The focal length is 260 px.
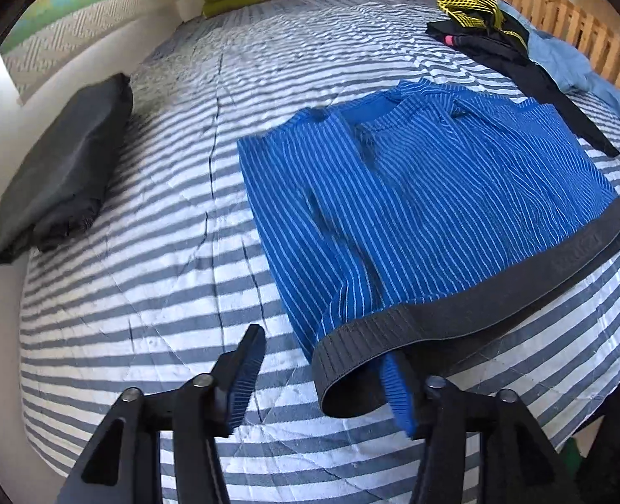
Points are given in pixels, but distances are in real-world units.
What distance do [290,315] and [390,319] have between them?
58 mm

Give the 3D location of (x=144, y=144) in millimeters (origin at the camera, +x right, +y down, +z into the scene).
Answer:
(-225, -147, 276)

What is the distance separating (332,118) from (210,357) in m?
0.21

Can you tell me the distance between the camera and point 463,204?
0.520 feet

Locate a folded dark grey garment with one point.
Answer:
[62, 173]

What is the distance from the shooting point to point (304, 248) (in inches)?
6.26

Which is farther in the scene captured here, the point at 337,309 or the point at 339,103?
the point at 339,103

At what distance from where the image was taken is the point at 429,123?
0.19 metres

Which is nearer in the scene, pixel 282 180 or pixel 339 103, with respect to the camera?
pixel 282 180

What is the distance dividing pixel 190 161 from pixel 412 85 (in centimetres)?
24.5

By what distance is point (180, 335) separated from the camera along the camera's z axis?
0.16 meters

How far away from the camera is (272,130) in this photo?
0.23 meters

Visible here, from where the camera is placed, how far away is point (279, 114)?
0.799ft

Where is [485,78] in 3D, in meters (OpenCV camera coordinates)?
(0.248, -0.255, 0.244)

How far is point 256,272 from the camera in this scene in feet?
0.56

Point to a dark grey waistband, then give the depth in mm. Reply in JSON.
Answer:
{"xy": [465, 312], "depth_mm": 123}

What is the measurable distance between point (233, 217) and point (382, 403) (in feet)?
0.54

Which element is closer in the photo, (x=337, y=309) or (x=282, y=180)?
(x=337, y=309)

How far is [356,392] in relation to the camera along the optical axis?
11.7cm
